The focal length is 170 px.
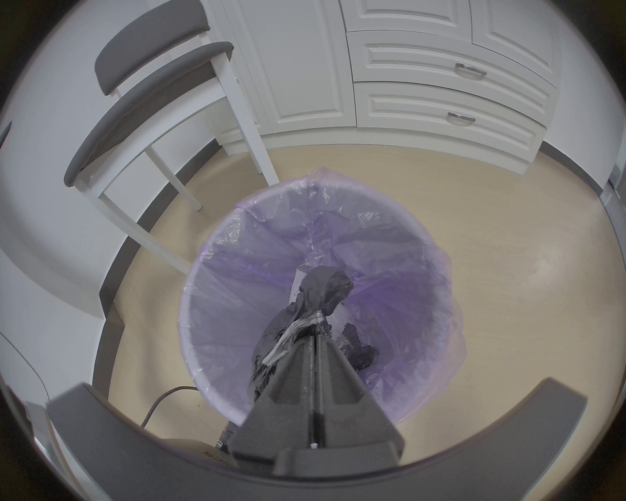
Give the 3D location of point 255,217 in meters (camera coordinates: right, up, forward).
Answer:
(-0.068, 0.039, 0.188)

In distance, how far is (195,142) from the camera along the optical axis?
0.847 metres

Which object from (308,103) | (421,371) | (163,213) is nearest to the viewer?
(421,371)

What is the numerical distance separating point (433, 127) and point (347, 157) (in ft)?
1.194

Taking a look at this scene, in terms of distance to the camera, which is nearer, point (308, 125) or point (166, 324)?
point (166, 324)

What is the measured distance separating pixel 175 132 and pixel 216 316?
1.201 m

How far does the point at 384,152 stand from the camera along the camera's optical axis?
0.595m

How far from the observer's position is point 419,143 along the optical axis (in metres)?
0.550

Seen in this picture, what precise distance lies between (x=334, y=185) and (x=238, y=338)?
19.2 cm

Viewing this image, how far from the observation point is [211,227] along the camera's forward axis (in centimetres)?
57.2

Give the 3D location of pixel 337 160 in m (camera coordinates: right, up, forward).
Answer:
(0.097, 0.355, 0.616)

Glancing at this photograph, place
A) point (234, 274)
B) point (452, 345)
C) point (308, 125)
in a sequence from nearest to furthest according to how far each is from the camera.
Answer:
point (234, 274) < point (452, 345) < point (308, 125)

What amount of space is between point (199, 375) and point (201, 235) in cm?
59.6

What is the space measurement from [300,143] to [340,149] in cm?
21.5

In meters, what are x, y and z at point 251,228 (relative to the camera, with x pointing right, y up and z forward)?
(-0.073, 0.026, 0.192)

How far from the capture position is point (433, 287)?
0.331ft

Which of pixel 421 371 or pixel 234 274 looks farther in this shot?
pixel 234 274

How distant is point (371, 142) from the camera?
633mm

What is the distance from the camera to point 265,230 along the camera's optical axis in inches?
7.82

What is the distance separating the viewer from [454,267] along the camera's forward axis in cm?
31.7

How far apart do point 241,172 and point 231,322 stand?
0.781 m

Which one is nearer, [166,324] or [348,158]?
[166,324]

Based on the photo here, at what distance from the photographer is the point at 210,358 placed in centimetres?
11.7
